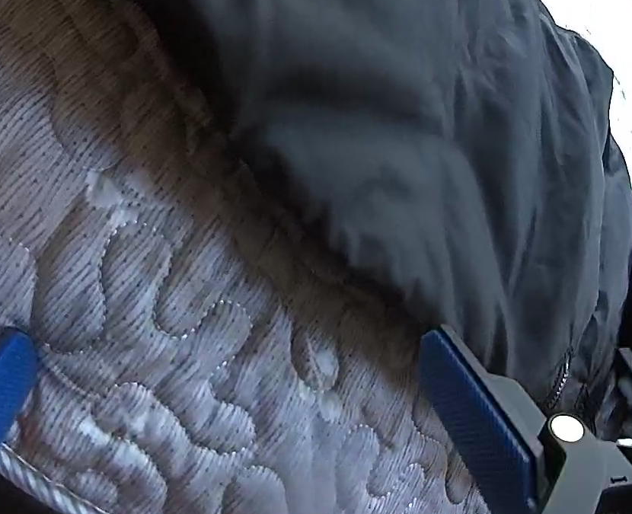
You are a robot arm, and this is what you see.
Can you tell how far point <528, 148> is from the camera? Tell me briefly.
From where the picture was taken, point <528, 148> is about 19.3 centimeters away.
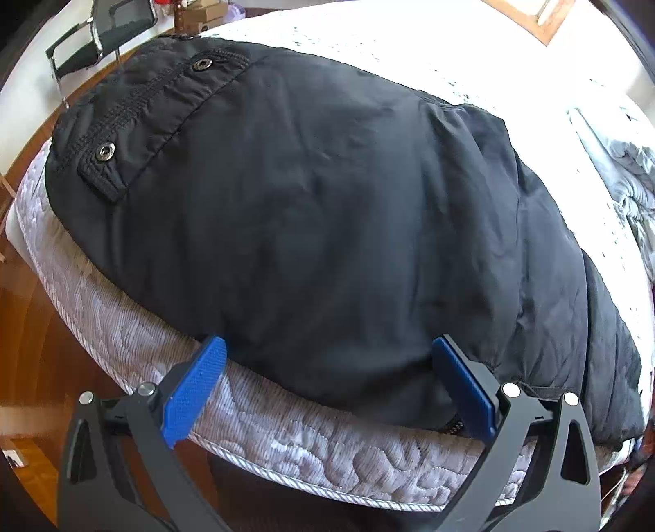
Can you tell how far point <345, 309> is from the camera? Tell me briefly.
From where the picture was taken, point <345, 309> is about 11.0 centimeters away.
